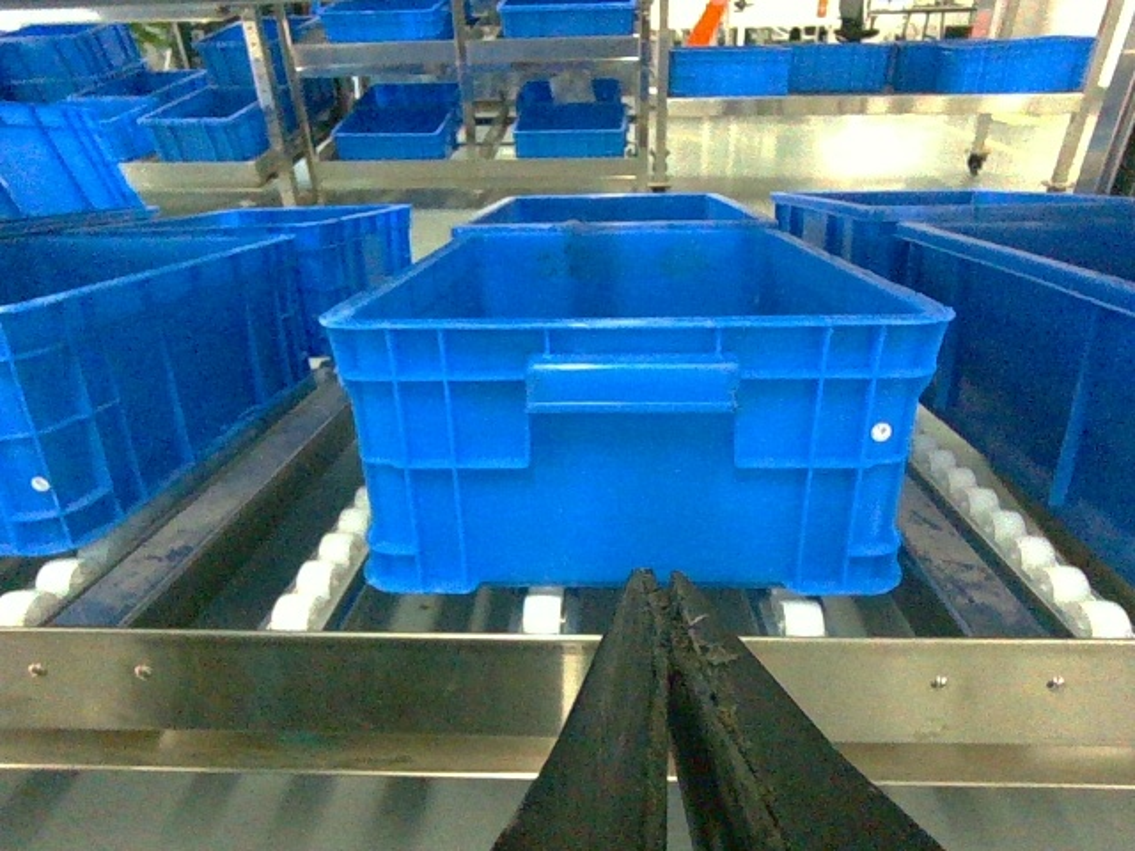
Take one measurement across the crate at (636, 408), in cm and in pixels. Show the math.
Real size ≈ 29.0 cm
Endpoints: (353, 407), (913, 410)
Size in pixels = sqrt((913 - 353)^2 + (410 - 407)^2) = 560 px
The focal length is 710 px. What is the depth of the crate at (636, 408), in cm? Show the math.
Depth = focal length * real size / size in pixels = 710 * 29.0 / 560 = 36.8 cm
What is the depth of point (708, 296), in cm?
75.7
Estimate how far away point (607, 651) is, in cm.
8.1
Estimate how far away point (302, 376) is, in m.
0.78
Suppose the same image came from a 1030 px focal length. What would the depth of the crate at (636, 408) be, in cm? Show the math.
Depth = focal length * real size / size in pixels = 1030 * 29.0 / 560 = 53.3 cm
